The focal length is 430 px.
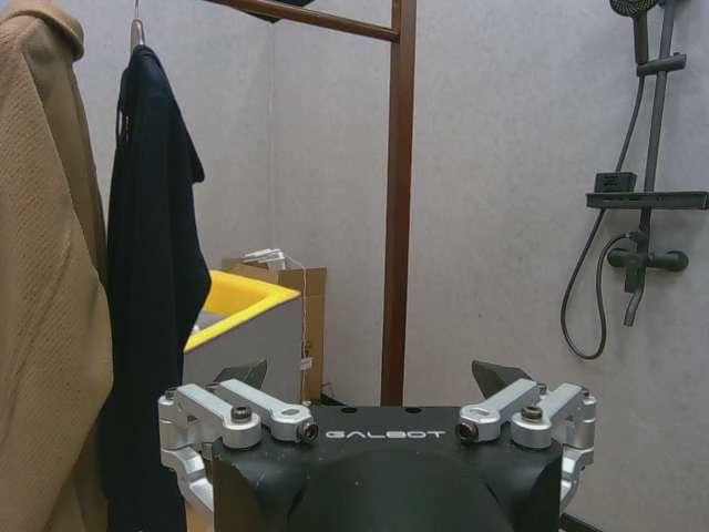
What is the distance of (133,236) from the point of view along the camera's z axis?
19.94 inches

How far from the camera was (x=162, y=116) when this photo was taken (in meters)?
0.513

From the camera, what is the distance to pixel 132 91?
1.711 ft

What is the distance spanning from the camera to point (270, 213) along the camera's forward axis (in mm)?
2037

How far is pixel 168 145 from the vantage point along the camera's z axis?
52.9cm

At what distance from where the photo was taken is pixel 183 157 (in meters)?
0.541

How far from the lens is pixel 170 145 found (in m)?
0.531

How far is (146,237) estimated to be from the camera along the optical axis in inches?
19.92
